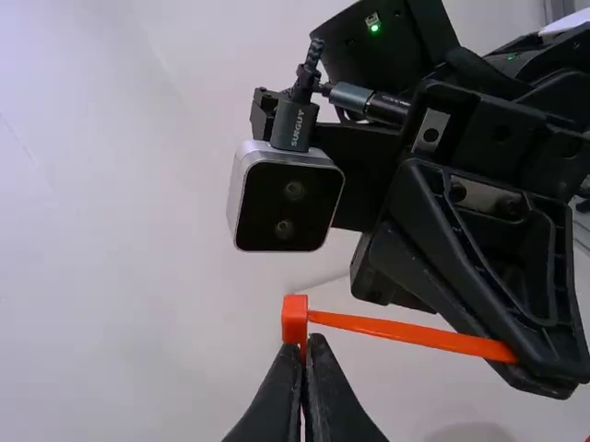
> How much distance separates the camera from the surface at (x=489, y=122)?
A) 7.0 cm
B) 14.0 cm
B) 14.0 cm
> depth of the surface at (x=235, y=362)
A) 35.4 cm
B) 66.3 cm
B) 66.3 cm
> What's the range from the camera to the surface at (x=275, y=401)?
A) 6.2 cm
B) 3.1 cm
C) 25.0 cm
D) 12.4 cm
A) 6.2 cm
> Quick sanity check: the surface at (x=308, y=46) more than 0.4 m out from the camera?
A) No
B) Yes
B) Yes
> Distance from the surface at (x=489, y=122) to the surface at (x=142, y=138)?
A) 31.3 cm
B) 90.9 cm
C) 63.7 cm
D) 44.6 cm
C) 63.7 cm
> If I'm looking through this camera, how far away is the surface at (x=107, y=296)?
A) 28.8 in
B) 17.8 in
B) 17.8 in
